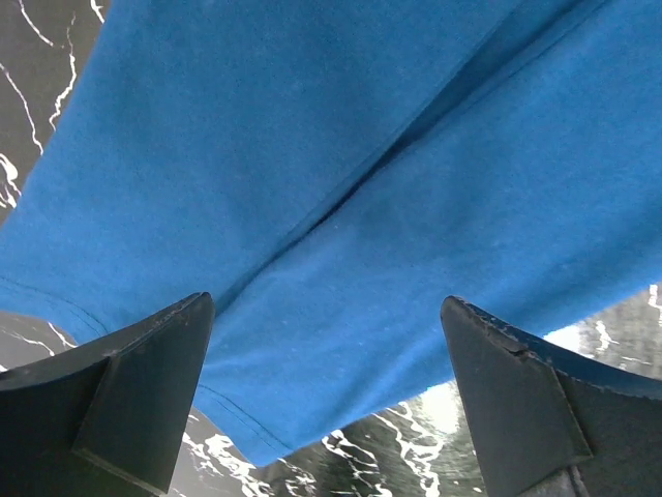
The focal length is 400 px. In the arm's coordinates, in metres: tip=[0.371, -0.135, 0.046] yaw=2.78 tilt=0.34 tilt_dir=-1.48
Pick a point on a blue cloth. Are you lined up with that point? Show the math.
Blue cloth: pixel (332, 166)
Spot straight below the gripper: (340, 254)
Error right in the picture ~ -0.004 m
Error up in the picture ~ 0.041 m
Picture right, in the arm's axes = (cos(yaw), sin(yaw)) = (cos(2.78), sin(2.78)) = (-0.935, 0.354)
Picture up, in the arm's axes = (-sin(yaw), cos(yaw)) = (-0.354, -0.935)
Move = error right * picture right + error up * picture up = -0.004 * (-0.935, 0.354) + 0.041 * (-0.354, -0.935) = (-0.011, -0.040) m
Goal = tip + move = (0.371, -0.135) + (-0.011, -0.040) = (0.360, -0.175) m
Length of the move = sqrt((-0.011)**2 + (-0.040)**2) = 0.041 m
Lined up (within 0.02 m)? 0.041 >= 0.02, so no
